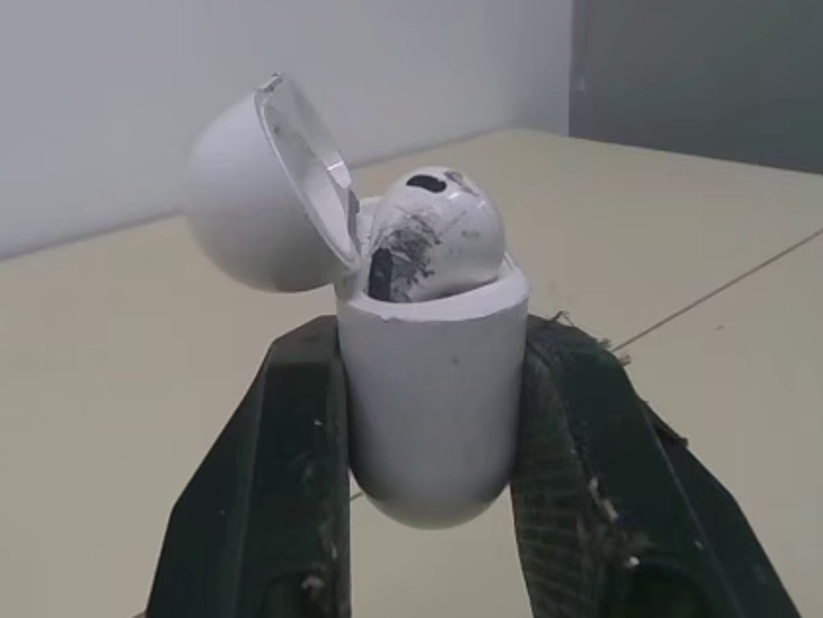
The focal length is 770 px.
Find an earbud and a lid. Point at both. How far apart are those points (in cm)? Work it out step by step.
Earbud: at (438, 235), depth ≈ 7.6 cm
Lid: at (268, 198), depth ≈ 6.9 cm
Difference across the image ≈ 1.6 cm
Depth difference = 7.6 − 6.9 = 0.7 cm
Straight-line distance = √(difference across the image² + depth difference²) = √(1.6² + 0.7²) = 1.7 cm
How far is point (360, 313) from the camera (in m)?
0.075
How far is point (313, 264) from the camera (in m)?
0.073
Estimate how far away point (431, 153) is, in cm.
85.8
